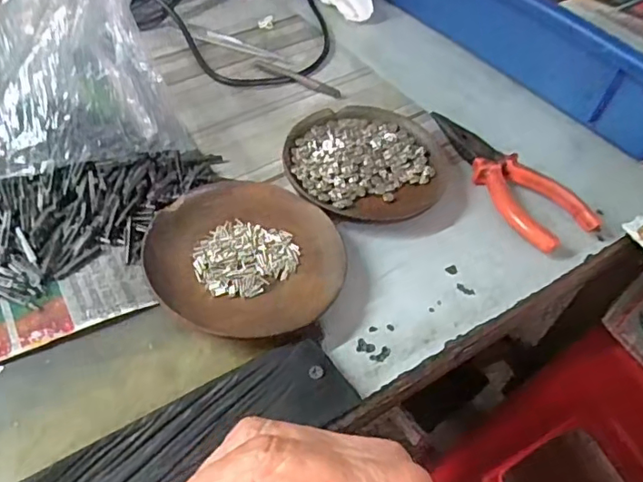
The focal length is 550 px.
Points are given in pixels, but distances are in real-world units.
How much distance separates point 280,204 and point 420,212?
95 mm

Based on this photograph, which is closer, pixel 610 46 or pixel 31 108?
pixel 31 108

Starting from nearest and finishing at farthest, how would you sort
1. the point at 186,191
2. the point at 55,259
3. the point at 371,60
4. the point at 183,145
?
the point at 55,259, the point at 186,191, the point at 183,145, the point at 371,60

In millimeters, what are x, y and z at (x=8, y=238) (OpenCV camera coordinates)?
(-185, -2, 317)

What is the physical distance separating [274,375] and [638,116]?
33.3 cm

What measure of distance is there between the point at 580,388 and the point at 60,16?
1.790 ft

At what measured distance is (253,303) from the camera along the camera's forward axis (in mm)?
307

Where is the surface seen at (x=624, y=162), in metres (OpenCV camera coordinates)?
(0.234, -0.061, 0.439)

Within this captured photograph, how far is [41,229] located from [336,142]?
20.3cm

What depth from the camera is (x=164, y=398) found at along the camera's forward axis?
27.2cm

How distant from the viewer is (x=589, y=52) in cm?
42.8

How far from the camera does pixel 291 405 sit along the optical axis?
272 mm

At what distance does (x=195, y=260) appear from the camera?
0.320 m

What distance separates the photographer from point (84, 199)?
341 millimetres

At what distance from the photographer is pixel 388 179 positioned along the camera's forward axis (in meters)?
0.385

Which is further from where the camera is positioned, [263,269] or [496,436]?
[496,436]

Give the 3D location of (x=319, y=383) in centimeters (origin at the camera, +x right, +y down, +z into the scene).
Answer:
(-0.1, 7.3, 27.9)

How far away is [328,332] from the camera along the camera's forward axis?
312mm

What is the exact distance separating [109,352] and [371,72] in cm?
33.1

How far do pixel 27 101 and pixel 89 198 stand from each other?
70mm

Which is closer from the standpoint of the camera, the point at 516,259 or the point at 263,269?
the point at 263,269

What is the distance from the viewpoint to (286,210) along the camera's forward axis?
353 millimetres

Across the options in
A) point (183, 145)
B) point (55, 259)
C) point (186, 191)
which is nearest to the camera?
point (55, 259)
